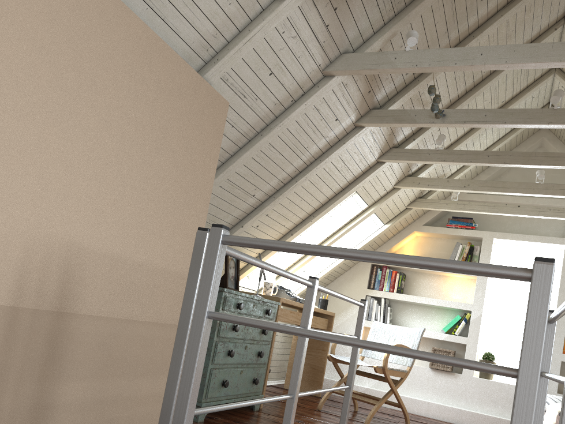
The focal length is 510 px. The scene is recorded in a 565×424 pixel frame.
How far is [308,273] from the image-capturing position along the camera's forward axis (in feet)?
16.3

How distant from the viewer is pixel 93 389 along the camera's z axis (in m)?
1.66

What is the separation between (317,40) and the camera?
2417 millimetres

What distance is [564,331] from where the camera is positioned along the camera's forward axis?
173 inches

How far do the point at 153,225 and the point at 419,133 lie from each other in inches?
91.7

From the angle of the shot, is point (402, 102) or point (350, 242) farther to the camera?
point (350, 242)

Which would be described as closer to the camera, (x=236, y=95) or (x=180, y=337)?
(x=180, y=337)

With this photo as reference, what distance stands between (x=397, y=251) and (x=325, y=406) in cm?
197

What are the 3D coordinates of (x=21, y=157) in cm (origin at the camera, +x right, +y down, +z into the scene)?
(-70, -14, 139)

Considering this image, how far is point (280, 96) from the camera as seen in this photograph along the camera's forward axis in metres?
2.58

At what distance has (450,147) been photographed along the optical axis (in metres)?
4.14

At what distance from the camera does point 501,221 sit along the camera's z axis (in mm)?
5052

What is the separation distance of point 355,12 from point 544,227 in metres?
3.45

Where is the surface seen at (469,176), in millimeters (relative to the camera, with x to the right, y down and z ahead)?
(1795, -336, 4960)

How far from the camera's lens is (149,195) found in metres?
1.87

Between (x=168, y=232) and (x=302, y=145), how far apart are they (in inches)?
50.0

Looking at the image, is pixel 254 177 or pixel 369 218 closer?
pixel 254 177

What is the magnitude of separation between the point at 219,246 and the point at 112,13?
0.97 m

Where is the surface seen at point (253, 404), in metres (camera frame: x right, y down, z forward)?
(-0.09, 0.59, 1.50)

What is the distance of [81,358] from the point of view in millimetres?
1601

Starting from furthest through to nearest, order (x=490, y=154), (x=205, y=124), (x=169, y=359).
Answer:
(x=490, y=154)
(x=205, y=124)
(x=169, y=359)

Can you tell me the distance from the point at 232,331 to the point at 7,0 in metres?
2.07

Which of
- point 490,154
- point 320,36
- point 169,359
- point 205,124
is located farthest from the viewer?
point 490,154
